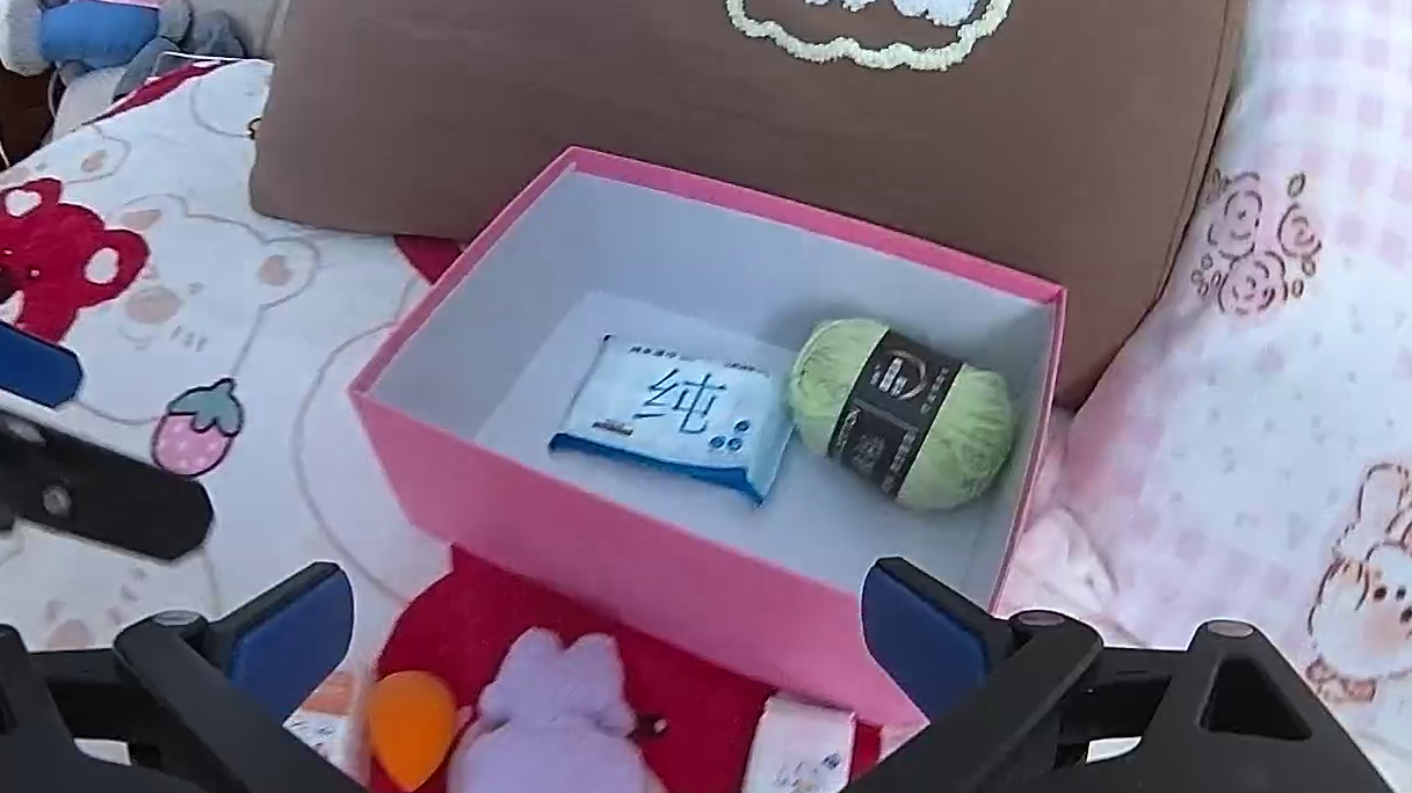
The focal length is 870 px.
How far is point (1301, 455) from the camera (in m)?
0.31
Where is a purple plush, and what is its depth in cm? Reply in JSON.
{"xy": [558, 724], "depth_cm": 34.2}
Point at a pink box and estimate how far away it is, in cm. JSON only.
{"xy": [616, 561], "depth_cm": 35.5}
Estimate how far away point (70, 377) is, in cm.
20.7
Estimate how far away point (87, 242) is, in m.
0.61
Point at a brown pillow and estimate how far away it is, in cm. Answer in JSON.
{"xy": [767, 14], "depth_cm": 41.7}
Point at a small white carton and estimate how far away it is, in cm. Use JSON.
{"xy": [796, 753], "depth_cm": 34.1}
